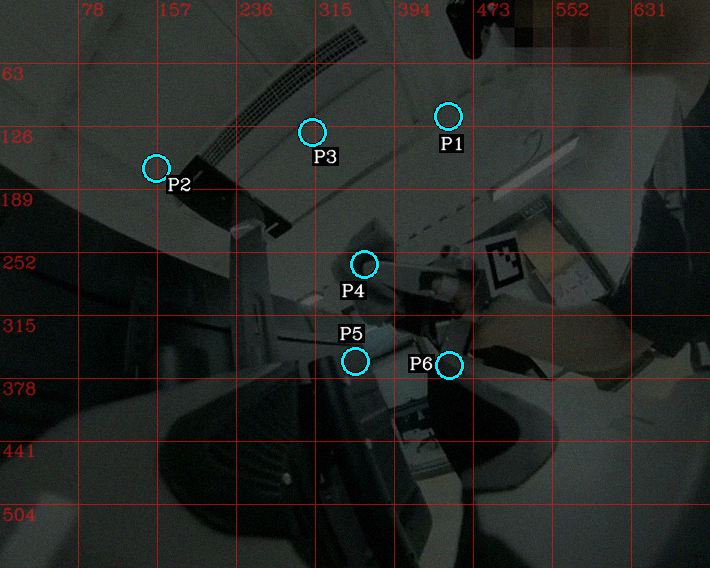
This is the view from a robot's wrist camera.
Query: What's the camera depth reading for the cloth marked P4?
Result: It's about 9.7 inches away.
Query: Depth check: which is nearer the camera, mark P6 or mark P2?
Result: It looks like mark P6 is nearer.
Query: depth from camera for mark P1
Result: Depth: 53.9 inches.
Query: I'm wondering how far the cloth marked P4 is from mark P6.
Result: Roughly 6.8 inches.
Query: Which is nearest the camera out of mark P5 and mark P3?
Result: Looks like mark P5.
